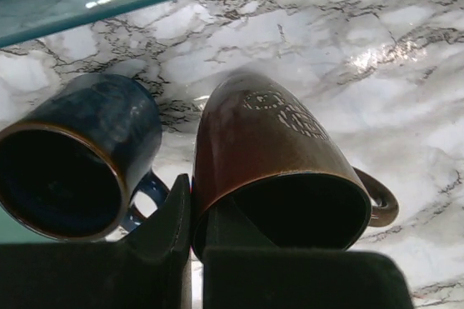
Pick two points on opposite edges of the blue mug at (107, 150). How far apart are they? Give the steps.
Actual size: about 9.0 cm
Endpoints: (14, 217), (158, 115)
Apparent size = sqrt((158 - 14)^2 + (217 - 115)^2) = 176 px
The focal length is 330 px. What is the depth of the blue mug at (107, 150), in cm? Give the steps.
Distance = focal length * actual size / apparent size = 330 * 9.0 / 176 = 16.9 cm
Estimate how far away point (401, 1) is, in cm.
16.1
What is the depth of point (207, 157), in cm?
12.6
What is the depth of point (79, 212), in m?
0.163
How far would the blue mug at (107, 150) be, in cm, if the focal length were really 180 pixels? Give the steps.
Distance = focal length * actual size / apparent size = 180 * 9.0 / 176 = 9.2 cm
